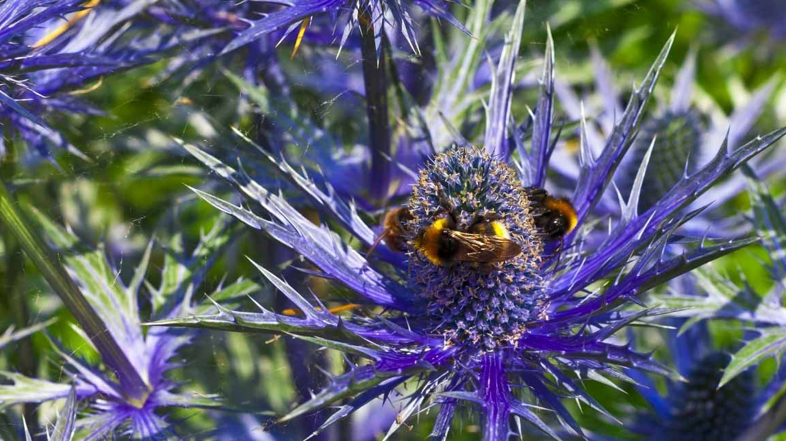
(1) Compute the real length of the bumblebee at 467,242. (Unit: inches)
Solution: 0.6
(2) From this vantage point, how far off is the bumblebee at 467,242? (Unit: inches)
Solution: 7.8
